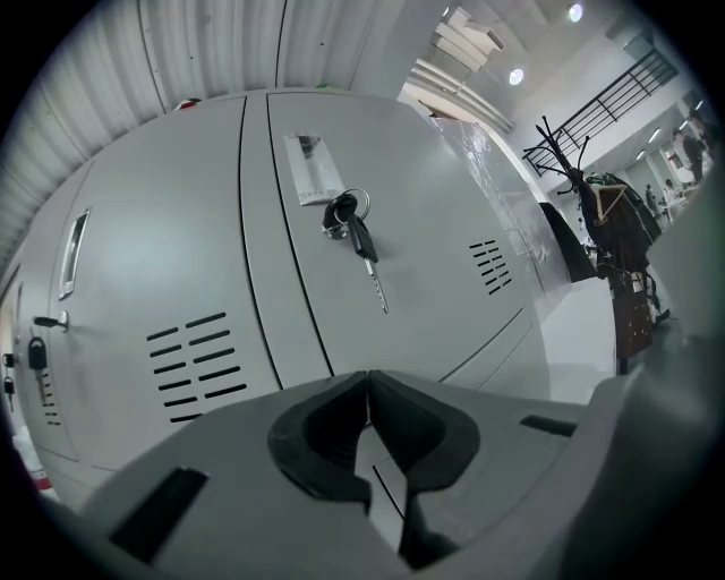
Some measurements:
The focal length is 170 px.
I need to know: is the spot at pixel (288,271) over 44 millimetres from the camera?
yes

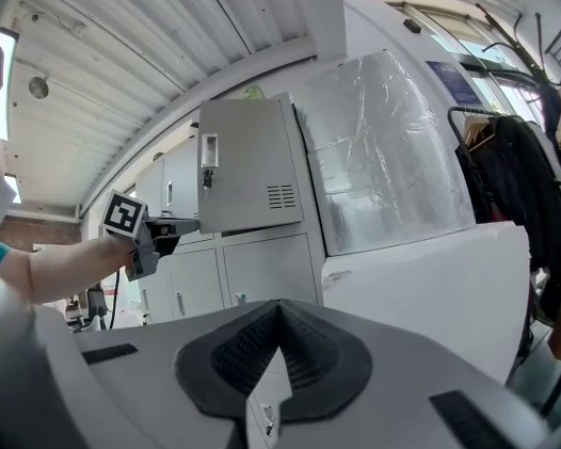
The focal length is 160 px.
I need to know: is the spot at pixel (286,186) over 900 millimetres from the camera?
no

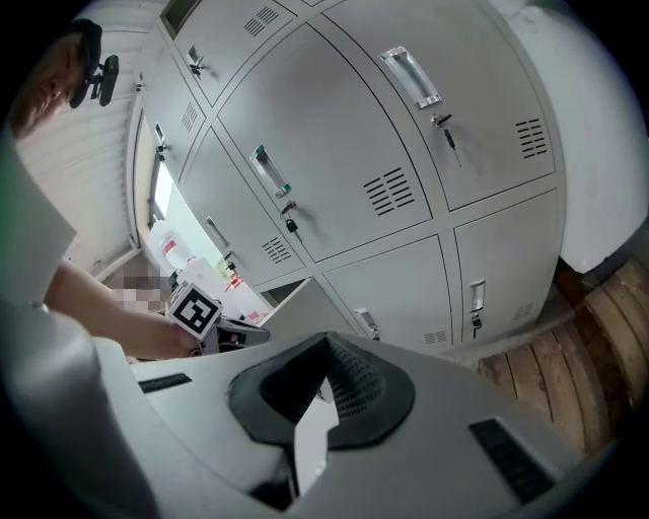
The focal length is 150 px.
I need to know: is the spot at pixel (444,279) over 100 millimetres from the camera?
yes

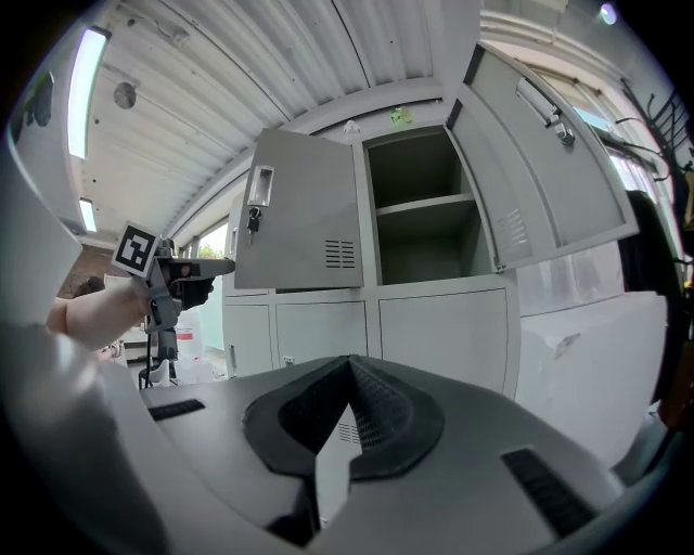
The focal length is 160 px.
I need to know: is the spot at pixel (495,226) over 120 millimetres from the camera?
yes

